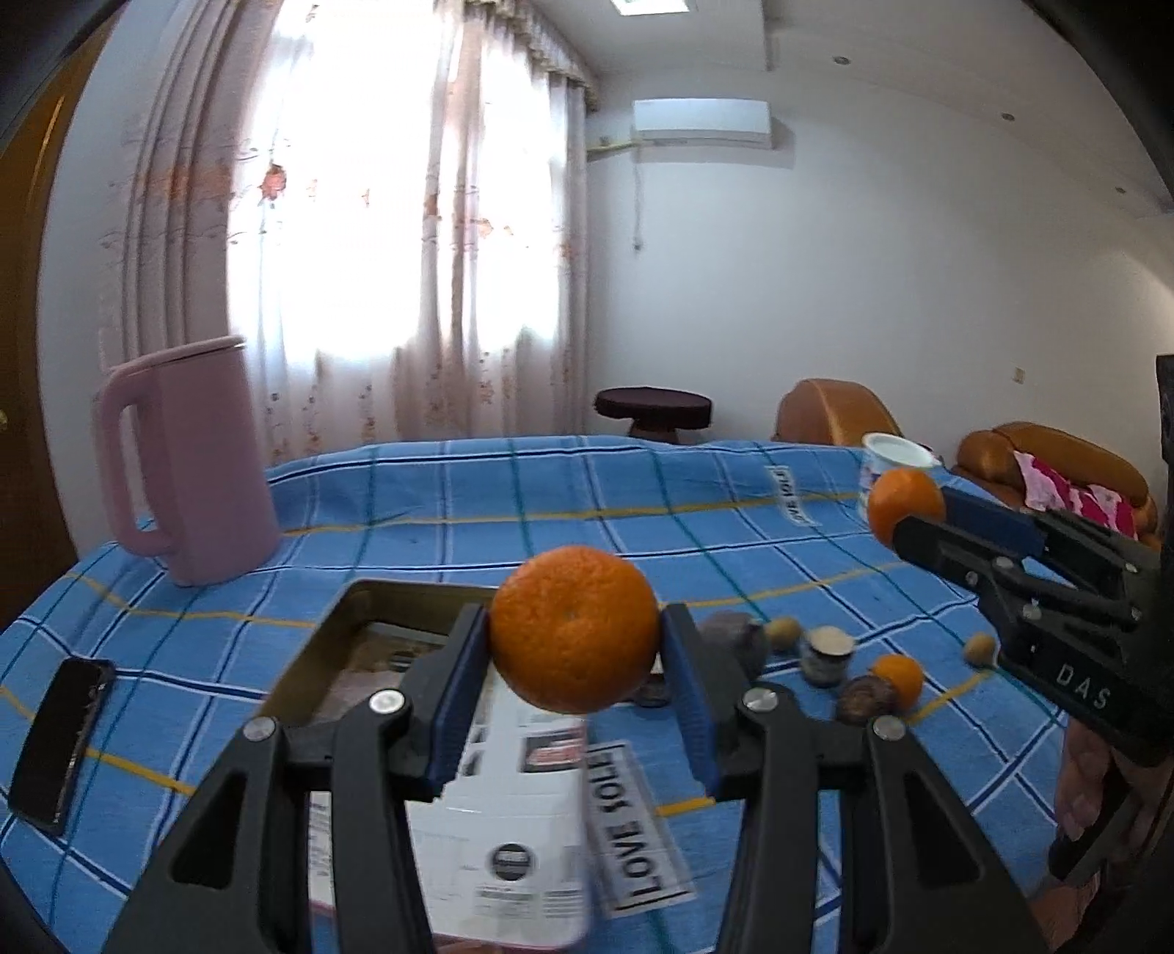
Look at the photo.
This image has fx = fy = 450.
what move in the camera's directions, left/right, up/down and forward/back, gets the small orange at (x=577, y=614) to where the white mug at (x=886, y=452) is? Use metres. Round it. Use signs: + is right and up and forward. Answer in JSON. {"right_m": 0.37, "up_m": 0.09, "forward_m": 0.33}
Quick check: is the small orange at (x=577, y=614) narrow enough for fingers that open to 0.09 meters? Answer in JSON. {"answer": true}
Across the image, toward the pink jug, which way does the white mug need to go? Left or right? Answer in JSON. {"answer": "left"}
